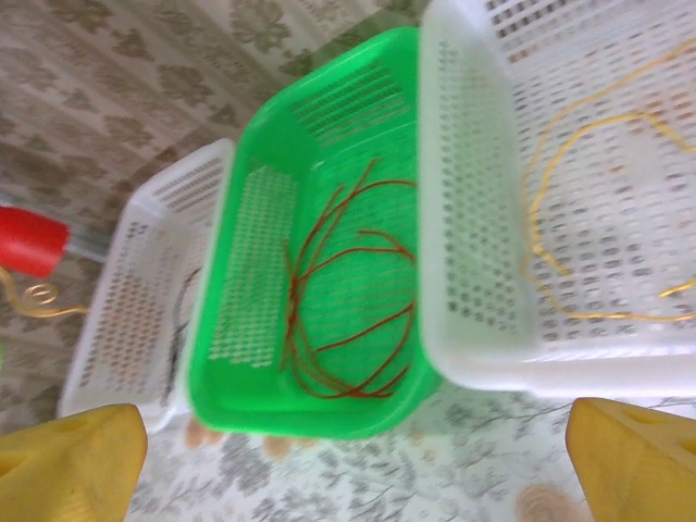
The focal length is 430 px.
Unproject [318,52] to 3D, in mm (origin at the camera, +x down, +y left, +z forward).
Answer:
(-244, 39, 496)

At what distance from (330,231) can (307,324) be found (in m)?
0.110

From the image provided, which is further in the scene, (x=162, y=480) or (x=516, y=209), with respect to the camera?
(x=162, y=480)

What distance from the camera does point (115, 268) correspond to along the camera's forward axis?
614 mm

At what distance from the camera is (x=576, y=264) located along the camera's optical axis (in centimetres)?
31.4

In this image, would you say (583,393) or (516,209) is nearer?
(583,393)

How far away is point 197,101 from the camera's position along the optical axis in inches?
22.28

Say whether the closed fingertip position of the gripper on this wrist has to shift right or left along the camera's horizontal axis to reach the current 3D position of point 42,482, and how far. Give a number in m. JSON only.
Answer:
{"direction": "left", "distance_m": 0.049}

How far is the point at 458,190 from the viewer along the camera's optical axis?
31.6cm

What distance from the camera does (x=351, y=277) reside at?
45.2 centimetres

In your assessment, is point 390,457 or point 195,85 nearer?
point 390,457

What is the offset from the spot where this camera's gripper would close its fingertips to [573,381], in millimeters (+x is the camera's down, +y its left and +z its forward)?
(22, -105, 108)

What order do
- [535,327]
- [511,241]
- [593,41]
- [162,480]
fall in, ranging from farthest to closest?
[162,480], [593,41], [511,241], [535,327]

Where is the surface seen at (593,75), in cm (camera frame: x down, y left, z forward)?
(-16.0, -20.9, 36.2)

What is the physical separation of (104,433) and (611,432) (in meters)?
0.096

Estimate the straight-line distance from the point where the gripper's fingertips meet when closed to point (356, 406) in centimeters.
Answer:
30.8

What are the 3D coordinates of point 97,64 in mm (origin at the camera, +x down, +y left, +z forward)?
(-241, 312, 517)

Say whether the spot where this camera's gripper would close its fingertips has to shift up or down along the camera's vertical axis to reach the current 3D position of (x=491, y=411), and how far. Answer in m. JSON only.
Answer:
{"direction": "down", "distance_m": 0.079}

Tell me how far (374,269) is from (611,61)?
0.911 feet

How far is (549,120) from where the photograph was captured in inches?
14.68

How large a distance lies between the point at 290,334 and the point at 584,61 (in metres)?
0.389

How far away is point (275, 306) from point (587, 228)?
32.1 cm

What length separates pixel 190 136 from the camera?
62.6 cm

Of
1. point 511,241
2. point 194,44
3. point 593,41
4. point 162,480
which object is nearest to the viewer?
point 511,241

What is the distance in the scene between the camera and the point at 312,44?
0.486 m

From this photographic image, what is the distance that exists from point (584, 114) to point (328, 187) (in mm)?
287

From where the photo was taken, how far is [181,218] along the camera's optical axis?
681mm
